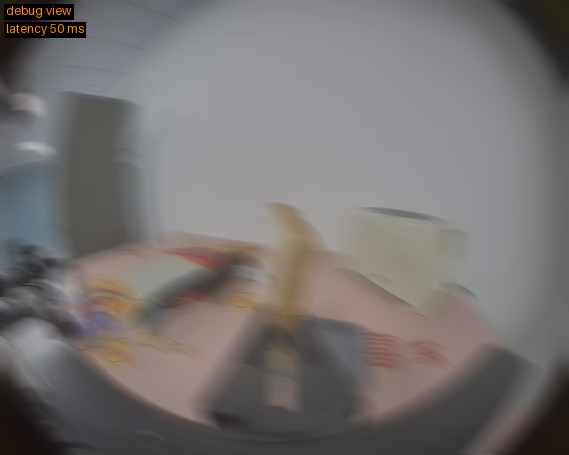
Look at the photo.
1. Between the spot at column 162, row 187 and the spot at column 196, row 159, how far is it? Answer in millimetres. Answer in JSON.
{"answer_mm": 386}
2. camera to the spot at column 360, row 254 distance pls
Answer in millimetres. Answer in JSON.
{"answer_mm": 316}
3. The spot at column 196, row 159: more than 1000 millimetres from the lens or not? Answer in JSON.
{"answer": false}
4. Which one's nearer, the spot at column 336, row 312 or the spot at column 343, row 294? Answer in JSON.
{"answer": "spot at column 336, row 312"}
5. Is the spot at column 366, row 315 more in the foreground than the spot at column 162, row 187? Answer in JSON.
{"answer": true}
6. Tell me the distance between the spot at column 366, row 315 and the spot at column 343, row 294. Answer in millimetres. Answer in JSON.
{"answer_mm": 66}
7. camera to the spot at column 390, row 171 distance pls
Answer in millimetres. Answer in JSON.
{"answer_mm": 375}
